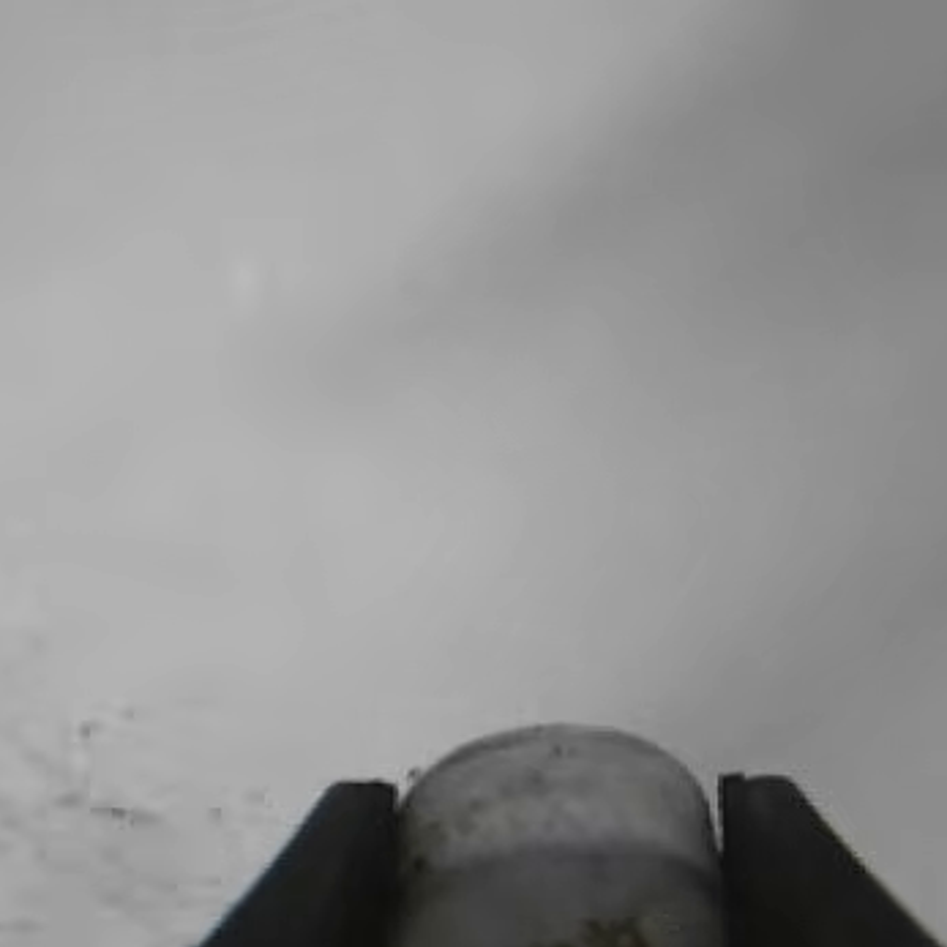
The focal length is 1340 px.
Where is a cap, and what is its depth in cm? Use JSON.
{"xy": [558, 891], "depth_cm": 10.8}
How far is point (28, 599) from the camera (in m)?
0.250
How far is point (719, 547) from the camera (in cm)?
25.5
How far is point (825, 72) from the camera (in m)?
0.229
